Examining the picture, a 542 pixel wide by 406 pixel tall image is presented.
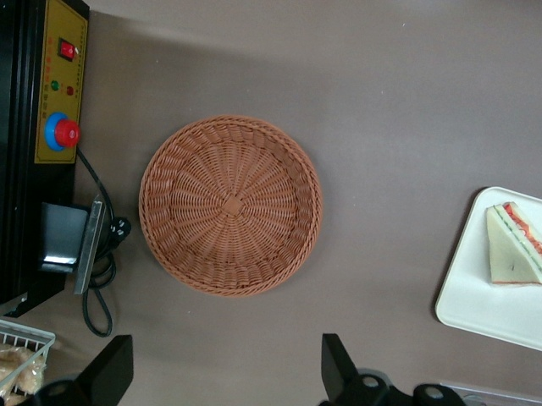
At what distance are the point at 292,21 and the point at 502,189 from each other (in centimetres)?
45.9

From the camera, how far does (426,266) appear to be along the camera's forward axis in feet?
1.930

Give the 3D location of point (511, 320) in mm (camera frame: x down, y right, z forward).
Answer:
(210, 439, 601)

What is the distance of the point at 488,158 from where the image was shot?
1.845 feet

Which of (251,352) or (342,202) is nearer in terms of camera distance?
(342,202)

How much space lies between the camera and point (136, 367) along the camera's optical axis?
0.610 m

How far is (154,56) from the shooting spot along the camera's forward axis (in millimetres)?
536

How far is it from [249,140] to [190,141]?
0.093m

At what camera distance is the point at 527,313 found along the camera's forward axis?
23.59 inches

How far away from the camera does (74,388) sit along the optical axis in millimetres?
105

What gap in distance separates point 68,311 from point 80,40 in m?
0.463

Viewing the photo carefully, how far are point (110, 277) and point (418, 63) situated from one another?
639mm

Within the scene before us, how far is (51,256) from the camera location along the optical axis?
0.500m

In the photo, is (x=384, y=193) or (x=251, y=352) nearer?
(x=384, y=193)

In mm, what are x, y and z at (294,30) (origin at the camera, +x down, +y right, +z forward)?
(-289, 34, 532)

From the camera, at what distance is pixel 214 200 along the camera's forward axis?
54.9 centimetres

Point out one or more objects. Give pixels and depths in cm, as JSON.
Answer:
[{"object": "empty round reddish-brown wicker basket", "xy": [229, 205], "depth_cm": 54.9}]

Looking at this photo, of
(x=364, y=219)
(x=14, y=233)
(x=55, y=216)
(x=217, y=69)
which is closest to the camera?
(x=14, y=233)
